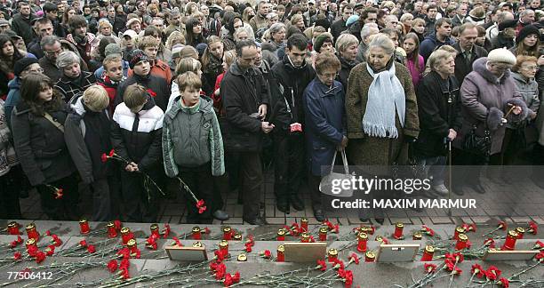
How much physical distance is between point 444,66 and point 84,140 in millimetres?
3998

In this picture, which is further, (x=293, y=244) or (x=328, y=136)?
(x=328, y=136)

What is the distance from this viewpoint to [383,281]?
3053 mm

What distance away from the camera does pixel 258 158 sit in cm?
470

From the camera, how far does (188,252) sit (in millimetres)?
3234

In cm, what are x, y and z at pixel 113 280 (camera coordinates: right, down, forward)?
(-118, 102, 312)

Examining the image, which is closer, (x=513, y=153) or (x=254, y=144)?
(x=254, y=144)

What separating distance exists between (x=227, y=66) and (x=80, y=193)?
261cm

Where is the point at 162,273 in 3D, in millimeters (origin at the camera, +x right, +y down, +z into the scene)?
(-830, 978, 3168)

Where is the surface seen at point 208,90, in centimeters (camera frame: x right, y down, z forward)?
(-81, -69, 534)

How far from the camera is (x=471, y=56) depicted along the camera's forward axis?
19.2 ft

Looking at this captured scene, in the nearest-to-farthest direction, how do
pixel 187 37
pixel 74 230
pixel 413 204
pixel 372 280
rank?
pixel 372 280 → pixel 74 230 → pixel 413 204 → pixel 187 37

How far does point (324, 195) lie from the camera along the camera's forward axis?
5.10 meters

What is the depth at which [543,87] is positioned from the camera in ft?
18.1

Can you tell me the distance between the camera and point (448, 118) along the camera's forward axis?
497 cm

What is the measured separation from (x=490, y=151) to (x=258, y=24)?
617 centimetres

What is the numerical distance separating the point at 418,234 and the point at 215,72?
3.13 m

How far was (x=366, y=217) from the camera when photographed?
4.90 metres

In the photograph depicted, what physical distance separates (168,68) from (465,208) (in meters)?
4.20

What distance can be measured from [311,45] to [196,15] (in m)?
2.17

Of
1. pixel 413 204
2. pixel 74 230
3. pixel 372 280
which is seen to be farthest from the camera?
pixel 413 204

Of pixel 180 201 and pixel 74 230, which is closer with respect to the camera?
pixel 74 230

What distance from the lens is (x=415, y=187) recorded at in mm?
5453
